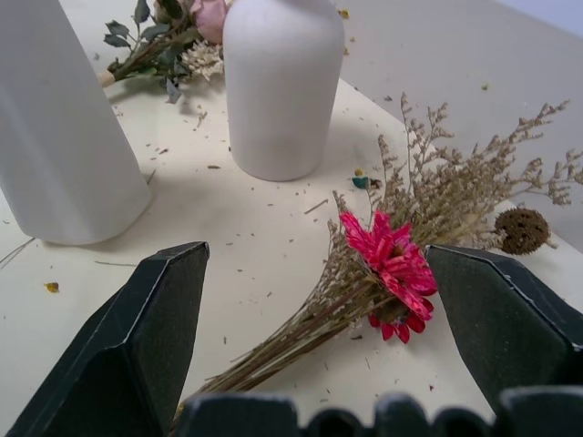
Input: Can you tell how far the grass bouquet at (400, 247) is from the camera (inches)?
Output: 7.9 in
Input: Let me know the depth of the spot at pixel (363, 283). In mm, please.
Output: 212 mm
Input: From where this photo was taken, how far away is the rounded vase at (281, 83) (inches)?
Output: 9.2 in
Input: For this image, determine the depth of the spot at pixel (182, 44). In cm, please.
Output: 34.7 cm
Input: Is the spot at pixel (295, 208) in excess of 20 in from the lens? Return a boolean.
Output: false
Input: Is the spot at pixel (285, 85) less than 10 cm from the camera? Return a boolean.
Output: false
